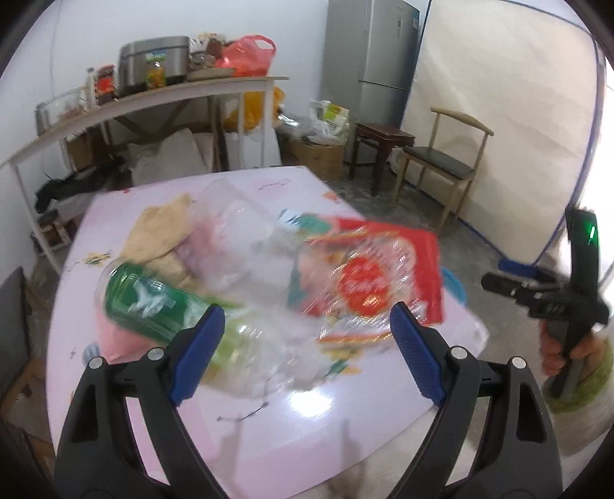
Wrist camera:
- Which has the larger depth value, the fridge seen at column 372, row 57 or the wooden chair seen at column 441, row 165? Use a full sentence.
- Comparing the wooden chair seen at column 441, row 165 and the fridge seen at column 372, row 57, the more distant object is the fridge.
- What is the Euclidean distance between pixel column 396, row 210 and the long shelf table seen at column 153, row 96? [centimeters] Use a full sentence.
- The 3D distance between pixel column 396, row 210 and the long shelf table seen at column 153, row 96 comes to 146.3 cm.
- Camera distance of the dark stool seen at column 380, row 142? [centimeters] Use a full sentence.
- From the lens, the dark stool seen at column 380, row 142 is about 135.7 cm away.
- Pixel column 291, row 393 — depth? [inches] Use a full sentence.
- Measured from the camera, pixel column 291, row 393 is 8.0 in away.
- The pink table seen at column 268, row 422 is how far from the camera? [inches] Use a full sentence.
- From the viewpoint of this photo, the pink table seen at column 268, row 422 is 6.9 in away.
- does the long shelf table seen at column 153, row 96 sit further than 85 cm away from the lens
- No
